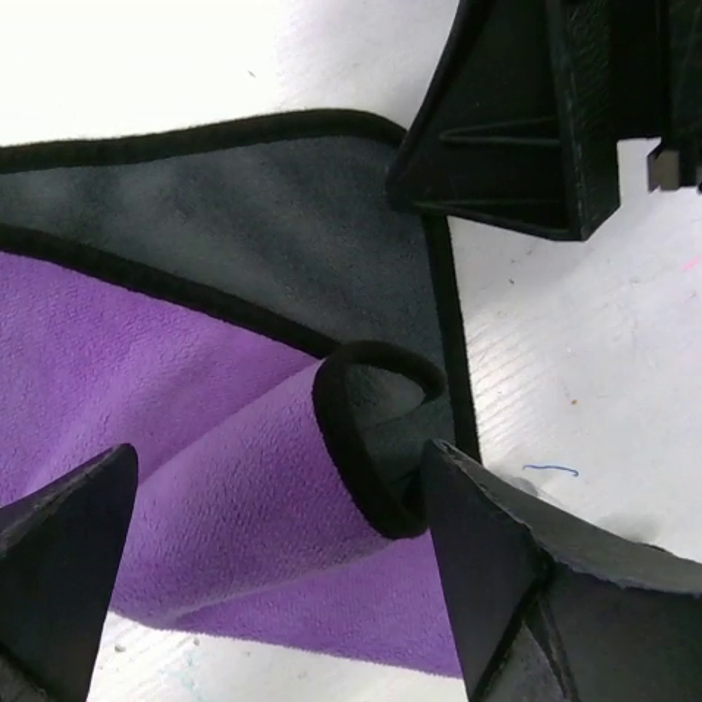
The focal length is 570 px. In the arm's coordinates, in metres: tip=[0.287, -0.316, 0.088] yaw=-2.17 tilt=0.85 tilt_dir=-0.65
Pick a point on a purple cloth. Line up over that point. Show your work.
Purple cloth: pixel (35, 366)
Spot straight below the gripper: (280, 445)
Gap right in the picture ≈ -0.087 m
Gap up in the picture ≈ 0.021 m
Picture right, in the arm's axes = (cos(yaw), sin(yaw)) = (cos(-2.17), sin(-2.17)) = (-0.564, -0.826)
Picture up, in the arm's axes = (-sin(yaw), cos(yaw)) = (0.826, -0.564)
Move = gap right × picture right + gap up × picture up = -0.087 × (-0.564, -0.826) + 0.021 × (0.826, -0.564) = (0.066, 0.060) m
Goal = tip + move = (0.287, -0.316) + (0.066, 0.060) = (0.353, -0.256) m
Length of the move = √(0.066² + 0.060²) = 0.089 m
Lined up before the move (within 0.02 m)? 0.089 ≥ 0.02, so no
